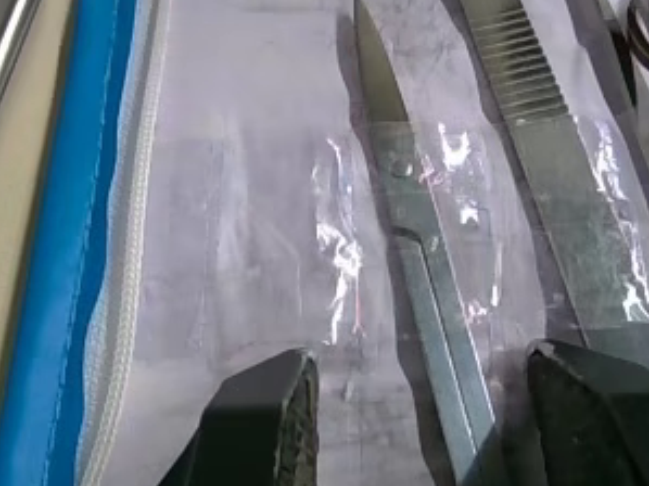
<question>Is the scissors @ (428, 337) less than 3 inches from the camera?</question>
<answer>No.</answer>
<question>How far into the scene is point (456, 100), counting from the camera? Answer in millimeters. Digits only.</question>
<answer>130</answer>
